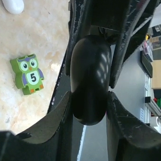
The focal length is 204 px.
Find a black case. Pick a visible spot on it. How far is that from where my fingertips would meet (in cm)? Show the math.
Where the fingertips would meet: pixel (90, 97), depth ≈ 14.9 cm
Black case: pixel (90, 80), depth ≈ 11.4 cm
Ahead = object depth - fingertip depth = 11.4 - 14.9 = -3.5 cm
Right of the fingertips ≈ 0.0 cm
Down from the fingertips ≈ -1.4 cm
Straight-line distance = sqrt(ahead^2 + right^2 + down^2) = sqrt((-3.5)^2 + 0.0^2 + (-1.4)^2) = 3.8 cm
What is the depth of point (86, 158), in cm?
49.0
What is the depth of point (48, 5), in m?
0.482
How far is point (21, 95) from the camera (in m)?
0.374
